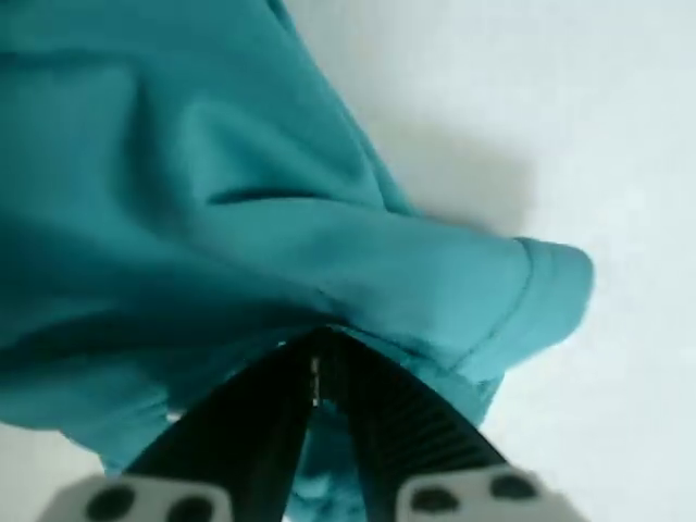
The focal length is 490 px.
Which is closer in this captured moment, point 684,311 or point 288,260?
point 288,260

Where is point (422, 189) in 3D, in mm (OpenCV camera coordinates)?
(23, -19, 141)

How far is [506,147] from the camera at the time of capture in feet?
0.451

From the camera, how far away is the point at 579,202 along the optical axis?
0.143m

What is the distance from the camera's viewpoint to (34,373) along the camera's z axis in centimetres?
13.5

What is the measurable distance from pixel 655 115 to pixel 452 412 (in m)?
0.101

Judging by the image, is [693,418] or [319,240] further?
[693,418]

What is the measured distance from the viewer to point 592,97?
0.133m

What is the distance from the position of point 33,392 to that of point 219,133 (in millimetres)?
88

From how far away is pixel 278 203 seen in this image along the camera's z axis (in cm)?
12.2

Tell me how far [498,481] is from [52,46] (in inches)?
4.96

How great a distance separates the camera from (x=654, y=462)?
0.176 metres

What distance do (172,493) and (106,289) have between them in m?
0.075

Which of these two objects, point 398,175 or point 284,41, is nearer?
point 284,41

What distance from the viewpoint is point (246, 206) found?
0.400ft

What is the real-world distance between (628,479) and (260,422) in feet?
0.507

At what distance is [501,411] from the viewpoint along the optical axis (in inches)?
6.62

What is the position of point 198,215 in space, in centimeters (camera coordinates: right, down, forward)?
(-3.6, -1.0, 12.2)

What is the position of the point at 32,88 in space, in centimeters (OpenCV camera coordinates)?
(-7.1, -3.8, 11.3)

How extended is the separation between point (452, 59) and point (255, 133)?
0.182 feet

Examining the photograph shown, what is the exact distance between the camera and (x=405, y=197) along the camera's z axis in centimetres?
13.9
